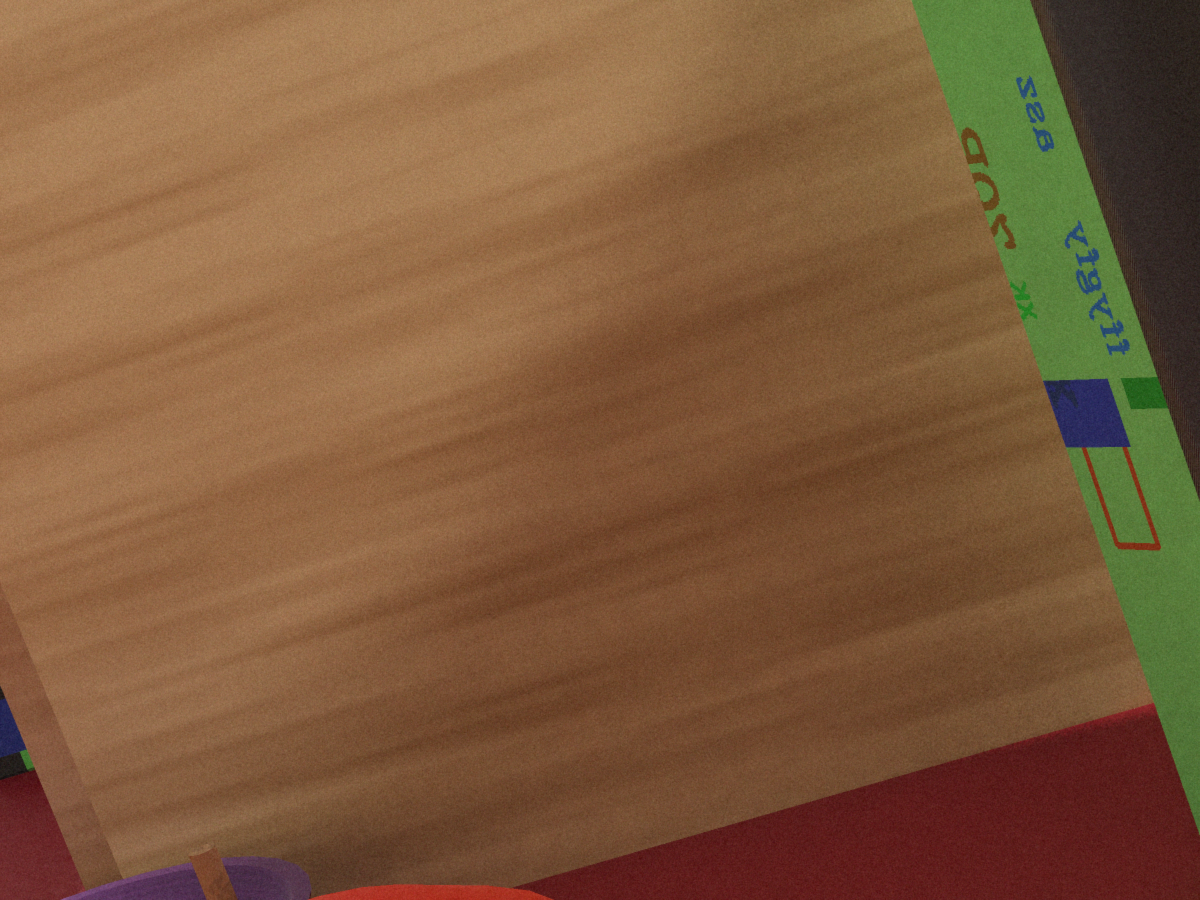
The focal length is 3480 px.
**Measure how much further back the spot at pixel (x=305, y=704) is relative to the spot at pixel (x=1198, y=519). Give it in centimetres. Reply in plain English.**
Compared with the spot at pixel (x=1198, y=519), the spot at pixel (x=305, y=704) is farther from the lens by 11.6 cm.

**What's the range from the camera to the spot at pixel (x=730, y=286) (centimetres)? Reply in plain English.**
The distance between the lens and the spot at pixel (x=730, y=286) is 52.3 cm.

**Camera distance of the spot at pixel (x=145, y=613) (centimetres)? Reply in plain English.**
In this image, the depth of the spot at pixel (x=145, y=613) is roughly 55.3 cm.

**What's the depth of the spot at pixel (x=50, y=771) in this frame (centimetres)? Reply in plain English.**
In camera coordinates, the spot at pixel (x=50, y=771) has a depth of 56.7 cm.

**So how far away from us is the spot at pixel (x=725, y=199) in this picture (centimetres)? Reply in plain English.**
In camera coordinates, the spot at pixel (x=725, y=199) has a depth of 52.0 cm.

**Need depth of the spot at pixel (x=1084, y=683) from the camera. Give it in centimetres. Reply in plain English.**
The spot at pixel (x=1084, y=683) lies at roughly 53.0 cm from the camera.

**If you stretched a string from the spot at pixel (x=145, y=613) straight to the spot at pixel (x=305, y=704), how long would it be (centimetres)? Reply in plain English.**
The distance separating the spot at pixel (x=145, y=613) and the spot at pixel (x=305, y=704) is roughly 2.9 cm.

